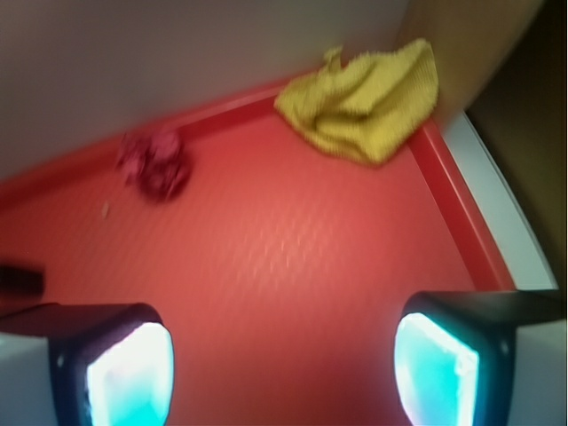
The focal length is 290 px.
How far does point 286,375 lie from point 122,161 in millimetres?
178

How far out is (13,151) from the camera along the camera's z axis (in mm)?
209

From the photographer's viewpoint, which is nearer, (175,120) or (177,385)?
(177,385)

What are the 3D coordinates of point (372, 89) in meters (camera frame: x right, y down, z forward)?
(0.065, -0.081, 0.181)

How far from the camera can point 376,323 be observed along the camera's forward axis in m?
0.187

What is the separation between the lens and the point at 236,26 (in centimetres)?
17.5

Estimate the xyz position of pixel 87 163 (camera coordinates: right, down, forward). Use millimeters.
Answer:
(-144, -42, 225)

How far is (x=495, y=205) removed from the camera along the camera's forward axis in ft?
0.660

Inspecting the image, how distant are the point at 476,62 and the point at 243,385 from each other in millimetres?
237

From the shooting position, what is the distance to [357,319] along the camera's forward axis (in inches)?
7.45

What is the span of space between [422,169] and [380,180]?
0.032m

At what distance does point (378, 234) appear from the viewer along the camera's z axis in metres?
0.202

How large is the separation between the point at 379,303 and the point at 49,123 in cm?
26.2

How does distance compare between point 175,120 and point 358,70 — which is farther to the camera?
point 175,120

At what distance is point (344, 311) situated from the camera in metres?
0.191

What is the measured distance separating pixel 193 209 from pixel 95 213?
80 mm

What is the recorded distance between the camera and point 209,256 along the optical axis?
0.684ft

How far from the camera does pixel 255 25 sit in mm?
177

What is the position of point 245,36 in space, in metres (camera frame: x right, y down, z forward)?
(-0.016, -0.116, 0.183)

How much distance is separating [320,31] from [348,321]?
0.635 ft
